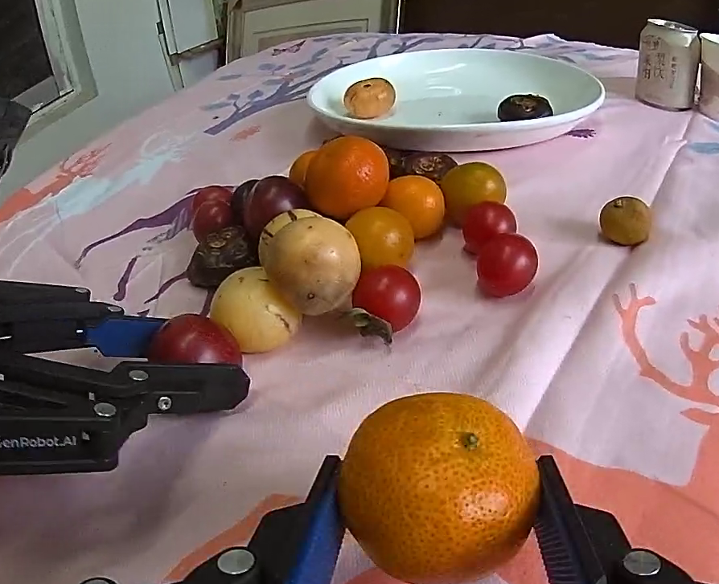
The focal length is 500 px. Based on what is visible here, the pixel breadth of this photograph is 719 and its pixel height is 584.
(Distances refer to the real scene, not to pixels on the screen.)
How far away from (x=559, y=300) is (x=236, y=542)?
0.169 metres

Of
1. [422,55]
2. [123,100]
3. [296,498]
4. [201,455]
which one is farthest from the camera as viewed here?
[123,100]

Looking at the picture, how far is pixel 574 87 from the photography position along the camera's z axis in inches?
15.55

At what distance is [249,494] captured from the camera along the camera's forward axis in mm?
161

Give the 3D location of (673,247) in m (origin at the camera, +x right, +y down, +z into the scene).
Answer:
(0.165, -0.028, 0.225)

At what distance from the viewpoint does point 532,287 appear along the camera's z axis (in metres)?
0.226

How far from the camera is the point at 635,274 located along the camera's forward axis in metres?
0.215

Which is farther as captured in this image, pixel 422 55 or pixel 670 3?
pixel 670 3

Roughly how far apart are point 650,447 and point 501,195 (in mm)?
159

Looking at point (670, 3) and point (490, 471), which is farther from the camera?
point (670, 3)

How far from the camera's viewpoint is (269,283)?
8.44 inches

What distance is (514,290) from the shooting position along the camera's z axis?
0.709 ft

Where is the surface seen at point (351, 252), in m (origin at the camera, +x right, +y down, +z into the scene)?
(-0.004, -0.016, 0.204)

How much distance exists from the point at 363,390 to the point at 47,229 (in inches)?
14.27

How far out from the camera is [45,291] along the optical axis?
201mm

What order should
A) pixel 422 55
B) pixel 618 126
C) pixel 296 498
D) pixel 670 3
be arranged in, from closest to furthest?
pixel 296 498 → pixel 618 126 → pixel 422 55 → pixel 670 3

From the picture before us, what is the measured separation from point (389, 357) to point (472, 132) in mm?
177

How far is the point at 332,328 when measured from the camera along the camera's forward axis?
0.228 meters

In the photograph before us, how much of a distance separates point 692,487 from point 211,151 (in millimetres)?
444

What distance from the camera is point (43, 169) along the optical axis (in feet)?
3.919

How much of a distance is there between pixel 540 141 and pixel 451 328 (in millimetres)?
194

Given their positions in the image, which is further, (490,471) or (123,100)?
(123,100)

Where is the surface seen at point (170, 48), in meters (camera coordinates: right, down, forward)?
(-0.646, -0.805, 1.415)
